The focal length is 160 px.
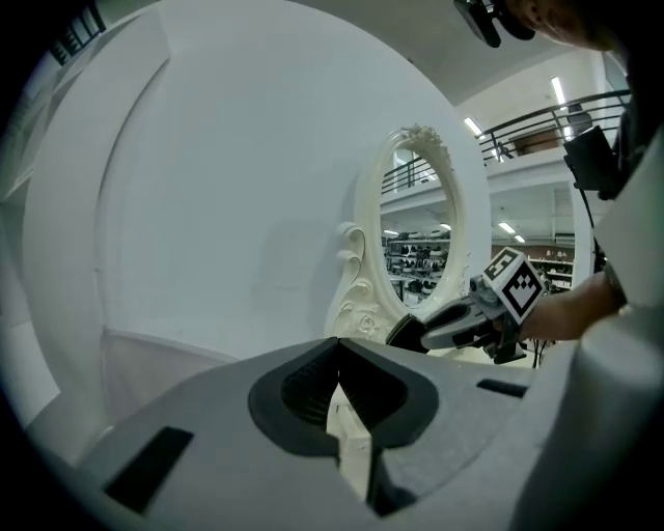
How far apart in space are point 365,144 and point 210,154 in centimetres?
44.8

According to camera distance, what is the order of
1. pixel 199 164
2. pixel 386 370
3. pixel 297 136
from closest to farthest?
1. pixel 386 370
2. pixel 199 164
3. pixel 297 136

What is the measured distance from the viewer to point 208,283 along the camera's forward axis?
31.7cm

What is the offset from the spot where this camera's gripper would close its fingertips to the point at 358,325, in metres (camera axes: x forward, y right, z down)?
(0.253, 0.053, 0.098)

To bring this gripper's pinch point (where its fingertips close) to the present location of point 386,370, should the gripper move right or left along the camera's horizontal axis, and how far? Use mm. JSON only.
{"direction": "right", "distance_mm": 18}

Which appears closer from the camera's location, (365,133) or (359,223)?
(359,223)

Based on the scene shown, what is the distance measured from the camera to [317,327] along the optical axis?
418 mm

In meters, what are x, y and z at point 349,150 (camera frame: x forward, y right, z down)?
(0.407, 0.047, -0.335)

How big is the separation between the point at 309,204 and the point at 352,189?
134 mm

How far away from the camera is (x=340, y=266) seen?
14.92 inches

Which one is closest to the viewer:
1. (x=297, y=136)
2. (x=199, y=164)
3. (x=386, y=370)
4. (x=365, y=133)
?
(x=386, y=370)

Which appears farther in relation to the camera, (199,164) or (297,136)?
(297,136)

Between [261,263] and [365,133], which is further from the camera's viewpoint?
[365,133]

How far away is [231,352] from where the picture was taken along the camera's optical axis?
342mm

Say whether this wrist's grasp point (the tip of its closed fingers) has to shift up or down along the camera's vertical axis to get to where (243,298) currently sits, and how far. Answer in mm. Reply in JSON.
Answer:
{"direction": "down", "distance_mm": 33}

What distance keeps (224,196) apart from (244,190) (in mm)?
50

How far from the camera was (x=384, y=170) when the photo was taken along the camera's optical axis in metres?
0.369

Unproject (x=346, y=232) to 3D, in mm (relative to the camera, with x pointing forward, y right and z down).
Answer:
(347, 29, -69)

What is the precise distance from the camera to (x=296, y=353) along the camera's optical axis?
0.276ft

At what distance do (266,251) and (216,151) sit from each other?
0.296 m

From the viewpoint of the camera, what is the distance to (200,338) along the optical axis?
31.3 cm

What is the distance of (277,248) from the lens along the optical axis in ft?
1.209

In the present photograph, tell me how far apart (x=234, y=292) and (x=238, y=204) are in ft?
0.700

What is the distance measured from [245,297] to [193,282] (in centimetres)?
13.6

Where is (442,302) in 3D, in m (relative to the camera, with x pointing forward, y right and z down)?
(0.519, 0.417, 0.150)

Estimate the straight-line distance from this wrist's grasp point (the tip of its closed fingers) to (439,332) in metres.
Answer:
0.173

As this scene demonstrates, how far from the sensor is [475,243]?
64.3 centimetres
